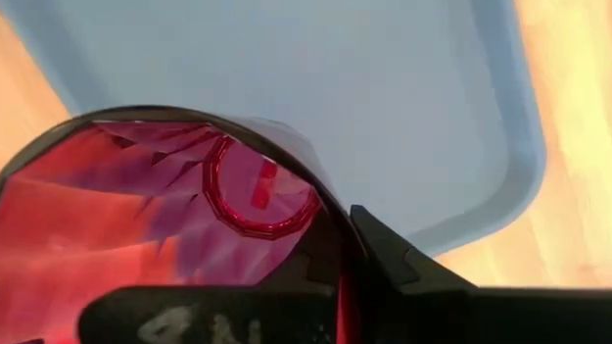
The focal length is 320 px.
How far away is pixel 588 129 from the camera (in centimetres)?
29.4

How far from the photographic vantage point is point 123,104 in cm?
26.3

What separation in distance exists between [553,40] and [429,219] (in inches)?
7.42

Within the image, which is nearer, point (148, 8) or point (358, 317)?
point (358, 317)

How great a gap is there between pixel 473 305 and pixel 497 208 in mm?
324

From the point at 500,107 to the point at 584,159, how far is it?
0.341 ft

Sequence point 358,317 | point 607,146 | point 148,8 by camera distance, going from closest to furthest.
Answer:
point 358,317, point 148,8, point 607,146

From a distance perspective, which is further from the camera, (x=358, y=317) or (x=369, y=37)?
(x=369, y=37)

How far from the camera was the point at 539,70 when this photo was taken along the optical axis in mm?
277

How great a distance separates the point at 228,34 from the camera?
0.255 metres

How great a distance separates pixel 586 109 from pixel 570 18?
83mm

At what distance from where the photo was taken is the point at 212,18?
0.822 feet

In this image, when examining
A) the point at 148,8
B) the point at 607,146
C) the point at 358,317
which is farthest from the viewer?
the point at 607,146

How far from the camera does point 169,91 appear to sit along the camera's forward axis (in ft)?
0.866

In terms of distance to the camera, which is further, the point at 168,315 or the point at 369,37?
the point at 369,37

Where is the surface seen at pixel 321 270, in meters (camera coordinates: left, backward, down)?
(-0.003, -0.066, 0.020)

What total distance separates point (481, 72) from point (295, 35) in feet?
0.536

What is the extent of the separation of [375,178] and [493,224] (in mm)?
132

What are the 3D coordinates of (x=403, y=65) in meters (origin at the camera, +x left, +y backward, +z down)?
(-0.083, -0.268, -0.091)

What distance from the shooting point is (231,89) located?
0.873ft

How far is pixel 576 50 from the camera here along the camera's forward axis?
0.899ft

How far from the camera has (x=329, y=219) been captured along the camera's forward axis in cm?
9.6

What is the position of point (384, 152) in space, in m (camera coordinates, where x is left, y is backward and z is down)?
(-0.071, -0.289, -0.018)
